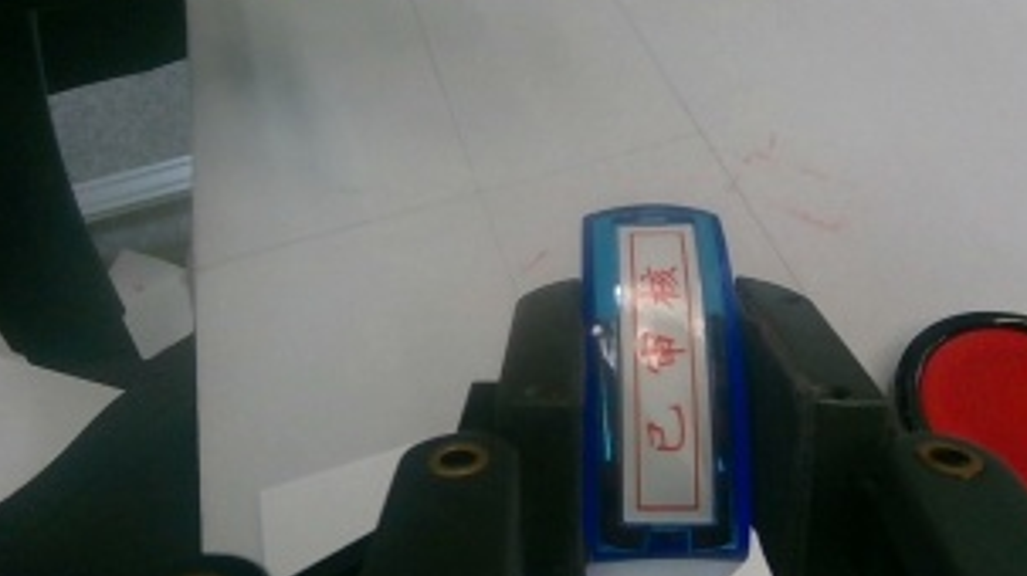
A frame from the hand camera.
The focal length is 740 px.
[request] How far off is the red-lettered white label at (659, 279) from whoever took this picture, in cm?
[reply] 9.3 centimeters
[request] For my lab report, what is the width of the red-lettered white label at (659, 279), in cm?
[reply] 1.0 centimeters
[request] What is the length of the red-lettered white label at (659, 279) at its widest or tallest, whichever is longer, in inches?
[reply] 1.4 inches
